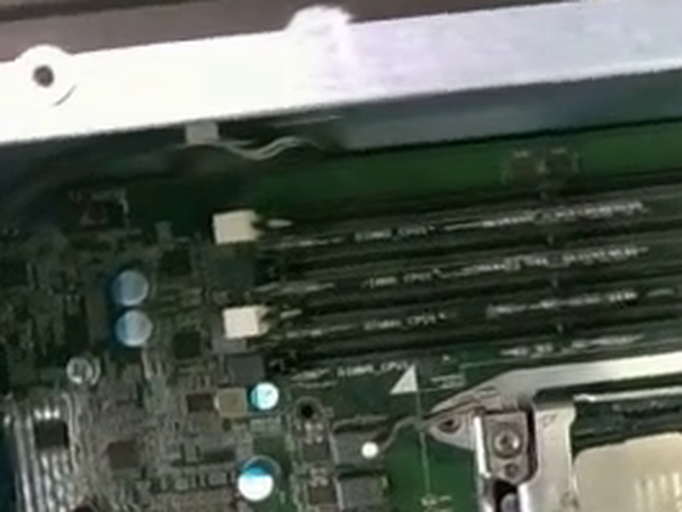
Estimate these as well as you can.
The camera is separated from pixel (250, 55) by 86 mm.
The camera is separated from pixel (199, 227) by 239 mm.
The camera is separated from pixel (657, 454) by 225 mm.
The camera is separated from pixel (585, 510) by 226 mm.
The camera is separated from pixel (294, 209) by 236 mm.
